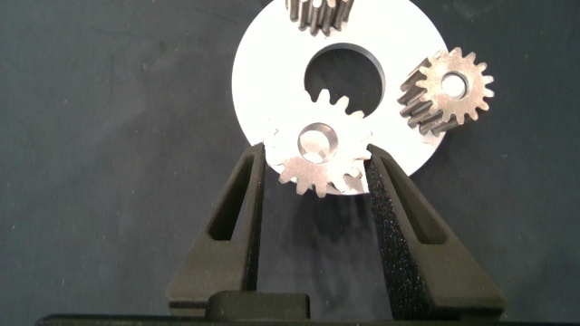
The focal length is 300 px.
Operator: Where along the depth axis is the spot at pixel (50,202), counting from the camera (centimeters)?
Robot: 17.6 centimeters
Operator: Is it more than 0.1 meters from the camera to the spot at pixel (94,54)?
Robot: yes
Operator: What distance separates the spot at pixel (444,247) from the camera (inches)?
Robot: 3.0 inches
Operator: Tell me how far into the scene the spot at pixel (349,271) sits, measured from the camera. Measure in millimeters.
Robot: 180 millimeters
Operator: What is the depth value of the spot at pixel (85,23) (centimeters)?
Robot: 18.9 centimeters
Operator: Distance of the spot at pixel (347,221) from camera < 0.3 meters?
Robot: yes
